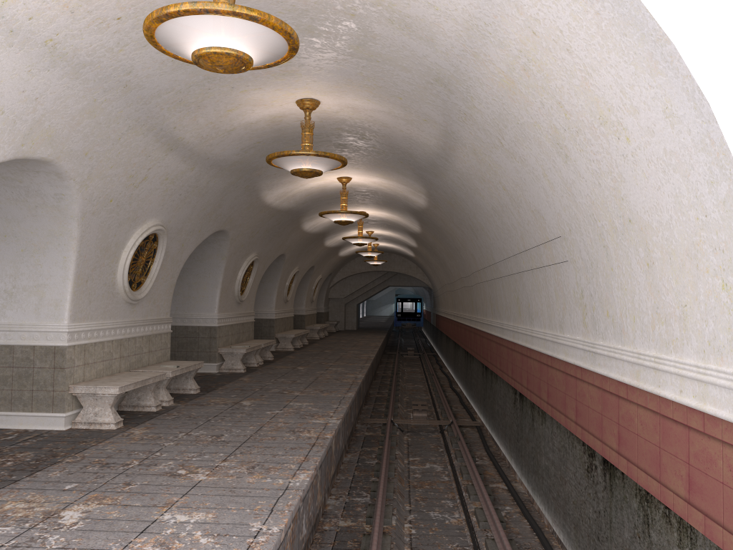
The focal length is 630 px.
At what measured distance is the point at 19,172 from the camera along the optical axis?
6.48 metres

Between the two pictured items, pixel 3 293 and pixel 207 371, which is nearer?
pixel 3 293

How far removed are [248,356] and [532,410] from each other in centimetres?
795

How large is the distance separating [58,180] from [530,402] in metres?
6.48

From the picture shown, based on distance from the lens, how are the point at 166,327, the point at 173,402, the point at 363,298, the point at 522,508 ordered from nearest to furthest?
the point at 522,508 → the point at 173,402 → the point at 166,327 → the point at 363,298

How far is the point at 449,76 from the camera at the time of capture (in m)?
5.64

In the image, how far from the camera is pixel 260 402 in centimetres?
960

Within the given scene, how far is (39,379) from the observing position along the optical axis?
24.4 feet

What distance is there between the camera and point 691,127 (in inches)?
120

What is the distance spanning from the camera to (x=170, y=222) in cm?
954

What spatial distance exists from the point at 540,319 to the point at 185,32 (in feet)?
17.4

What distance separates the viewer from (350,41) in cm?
586

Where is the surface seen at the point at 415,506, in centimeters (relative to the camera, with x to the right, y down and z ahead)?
(65, 305, 835)

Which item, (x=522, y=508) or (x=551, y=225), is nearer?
(x=551, y=225)

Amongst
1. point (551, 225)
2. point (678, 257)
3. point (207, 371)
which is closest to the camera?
point (678, 257)

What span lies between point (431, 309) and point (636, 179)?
32901 millimetres

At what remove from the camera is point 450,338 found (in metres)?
23.6

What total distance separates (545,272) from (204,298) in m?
8.46

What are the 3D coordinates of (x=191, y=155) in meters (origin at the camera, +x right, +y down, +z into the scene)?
(-2.31, -1.59, 8.40)

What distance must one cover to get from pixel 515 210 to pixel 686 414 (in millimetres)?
3913

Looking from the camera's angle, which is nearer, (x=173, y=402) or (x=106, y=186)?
(x=106, y=186)

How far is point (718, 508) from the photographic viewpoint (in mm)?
3320

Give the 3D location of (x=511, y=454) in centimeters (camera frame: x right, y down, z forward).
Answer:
(233, 288, 1018)
